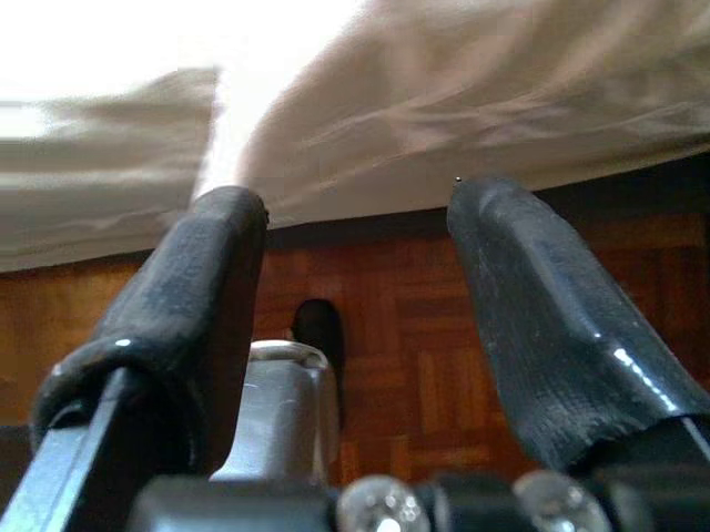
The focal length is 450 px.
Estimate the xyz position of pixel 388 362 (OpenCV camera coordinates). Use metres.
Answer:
(0.064, 0.159, 0.696)

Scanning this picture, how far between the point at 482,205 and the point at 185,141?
0.636ft

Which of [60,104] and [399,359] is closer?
[60,104]

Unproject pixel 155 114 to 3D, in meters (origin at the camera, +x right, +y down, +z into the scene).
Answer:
(-0.096, -0.074, 0.221)

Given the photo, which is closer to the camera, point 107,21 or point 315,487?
point 315,487

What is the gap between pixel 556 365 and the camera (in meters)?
0.058

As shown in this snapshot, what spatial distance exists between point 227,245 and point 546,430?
5.4cm

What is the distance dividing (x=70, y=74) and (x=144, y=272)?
0.682 ft

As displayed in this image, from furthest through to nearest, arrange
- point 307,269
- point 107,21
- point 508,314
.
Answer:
point 307,269 → point 107,21 → point 508,314

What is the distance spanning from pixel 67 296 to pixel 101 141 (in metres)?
0.551

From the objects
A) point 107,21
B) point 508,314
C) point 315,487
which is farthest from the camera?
point 107,21

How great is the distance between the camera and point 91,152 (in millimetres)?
235

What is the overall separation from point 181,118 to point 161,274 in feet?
0.614

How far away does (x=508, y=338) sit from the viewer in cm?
6.9

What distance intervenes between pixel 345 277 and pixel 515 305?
615mm

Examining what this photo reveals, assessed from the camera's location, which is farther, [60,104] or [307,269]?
[307,269]

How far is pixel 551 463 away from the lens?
0.199ft

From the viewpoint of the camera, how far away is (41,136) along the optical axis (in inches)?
8.88

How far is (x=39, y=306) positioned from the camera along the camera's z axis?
68.3cm

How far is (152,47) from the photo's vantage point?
206 mm

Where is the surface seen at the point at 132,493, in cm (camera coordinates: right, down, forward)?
(-3.0, 3.2, 6.1)

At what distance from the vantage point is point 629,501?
1.83 inches

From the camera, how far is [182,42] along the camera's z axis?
7.97 inches
